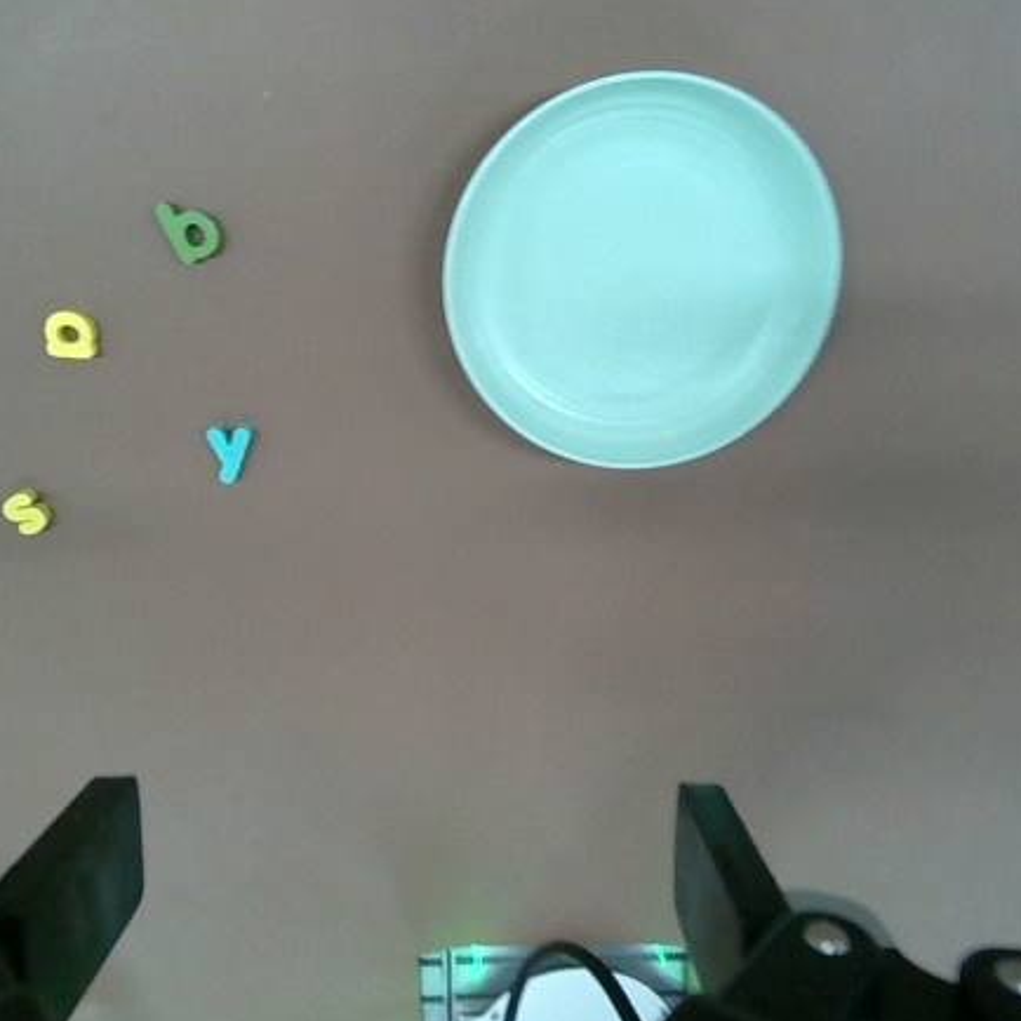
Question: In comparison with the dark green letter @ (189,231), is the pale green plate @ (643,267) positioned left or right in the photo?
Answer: right

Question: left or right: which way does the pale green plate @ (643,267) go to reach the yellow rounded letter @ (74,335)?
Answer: left

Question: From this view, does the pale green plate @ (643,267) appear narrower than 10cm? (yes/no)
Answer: No

